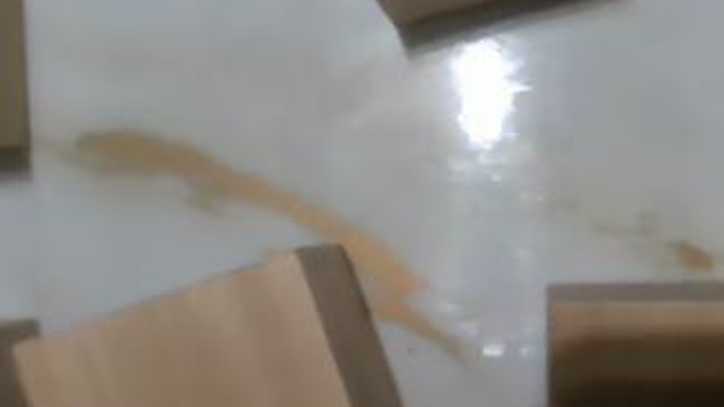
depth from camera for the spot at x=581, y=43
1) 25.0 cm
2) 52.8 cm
1)
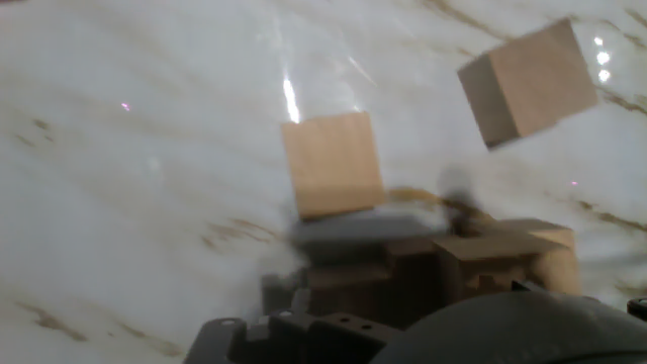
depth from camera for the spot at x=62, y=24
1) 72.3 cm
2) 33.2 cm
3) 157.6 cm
2)
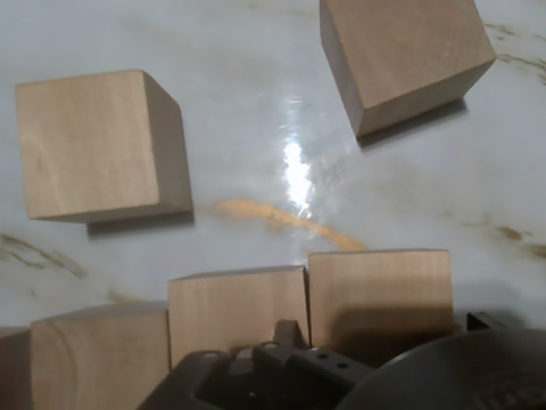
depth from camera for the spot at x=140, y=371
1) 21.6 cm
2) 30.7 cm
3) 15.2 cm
1)
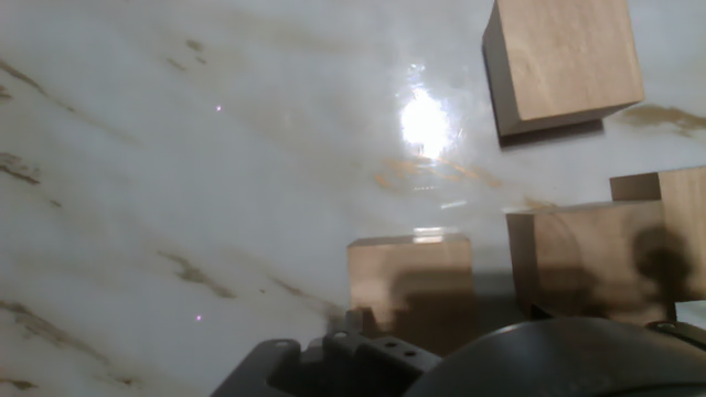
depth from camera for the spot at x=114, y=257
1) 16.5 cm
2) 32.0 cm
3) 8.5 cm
2)
